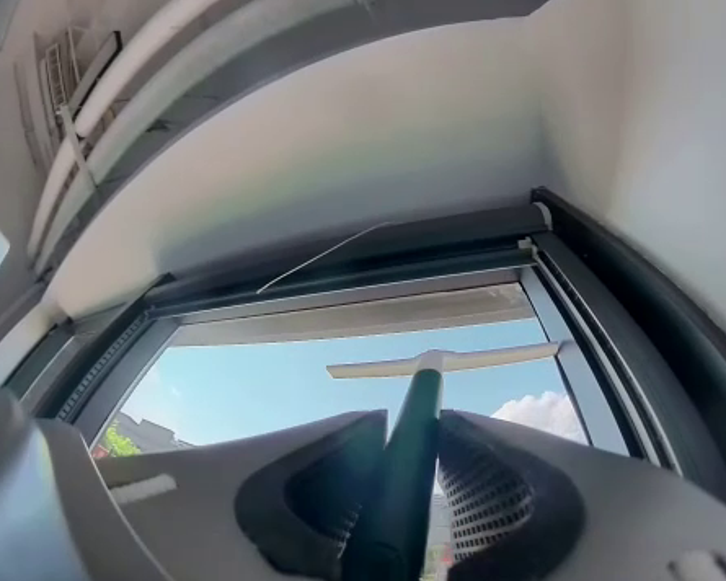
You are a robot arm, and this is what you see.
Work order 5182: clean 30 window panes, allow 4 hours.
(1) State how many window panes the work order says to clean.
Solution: The work order says to clean 30 window panes.
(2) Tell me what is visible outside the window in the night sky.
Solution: It's a daytime blue sky, with some white cloud
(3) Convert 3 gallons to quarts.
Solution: 3 gallons is equal to 12 quarts.
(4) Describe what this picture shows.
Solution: A gripper holds a green-handled squeegee up to a dark-framed window, with blue sky and a white cloud outside and pipes running along the ceiling at upper left.
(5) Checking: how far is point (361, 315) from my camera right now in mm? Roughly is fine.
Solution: 427 mm.
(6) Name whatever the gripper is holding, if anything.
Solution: A squeegee with a green handle
